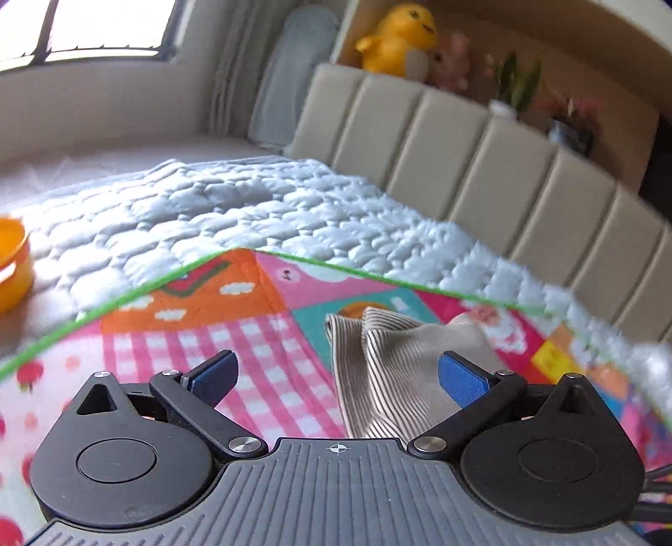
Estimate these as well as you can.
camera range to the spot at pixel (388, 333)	10.7 in.
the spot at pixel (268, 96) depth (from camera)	53.6 in.
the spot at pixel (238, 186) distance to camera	21.8 in.
